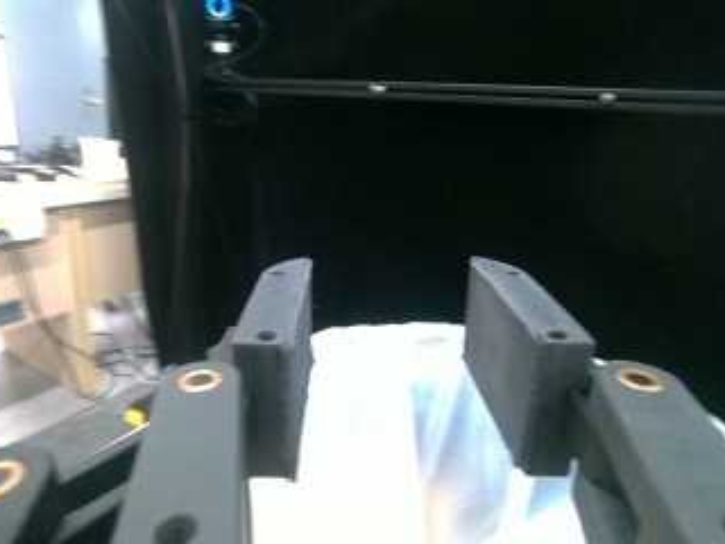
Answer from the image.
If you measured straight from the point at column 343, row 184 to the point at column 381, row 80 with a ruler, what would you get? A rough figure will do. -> About 1 foot.
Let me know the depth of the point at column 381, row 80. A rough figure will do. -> 4 feet.
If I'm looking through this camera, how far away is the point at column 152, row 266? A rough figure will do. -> The depth is 5 feet.
